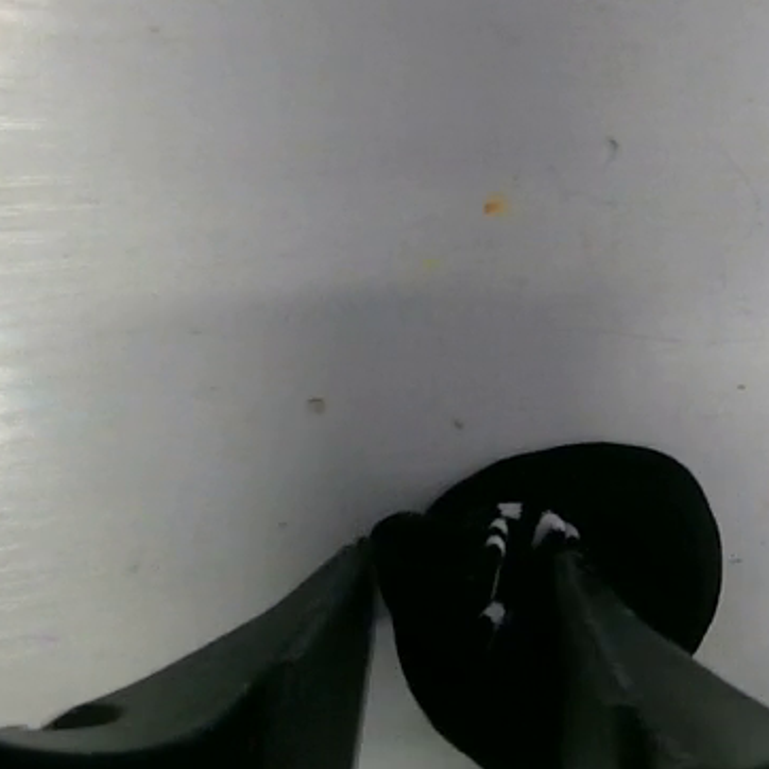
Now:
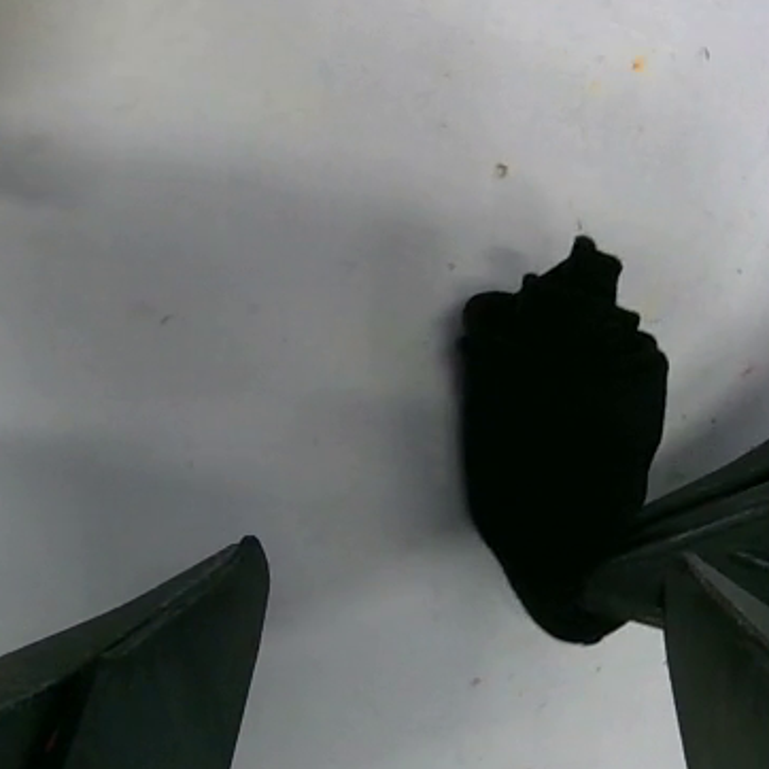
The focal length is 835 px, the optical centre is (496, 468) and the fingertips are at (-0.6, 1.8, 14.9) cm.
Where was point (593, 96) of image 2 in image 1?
[429, 272]
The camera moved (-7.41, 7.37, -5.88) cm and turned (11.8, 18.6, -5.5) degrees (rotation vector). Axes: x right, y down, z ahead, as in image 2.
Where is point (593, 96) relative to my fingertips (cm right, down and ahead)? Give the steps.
In image 1: (429, 272)
Lens distortion: small
With the camera's turn undone = (429, 272) rotated by (-11.8, -18.6, 5.5) degrees = (157, 421)
Disparity in x = 157 - 593 = -436 px
Pixels from centre = 157 - 496 = -339 px
Depth = (focal length * move right - pixels from centre * move ahead) / disparity = (835 * (-7.41) - (-339) * (-5.88)) / (-436) = (-6187.35 - 1993.32) / (-436) = -8180.67 / (-436) = 18.8 cm
Right of the camera = (x - centre x) * depth / focal length = (593 - 496) * 18.8 / 835 = 2.2 cm
Down from the camera = (y - centre y) * depth / focal length = (96 - 468) * 18.8 / 835 = -8.4 cm
From the fingertips = (right, down, depth) - fingertips = (2.2, -8.4, 18.8) - (-0.6, 1.8, 14.9) = (2.8, -10.2, 3.9) cm
Between the fingers? no
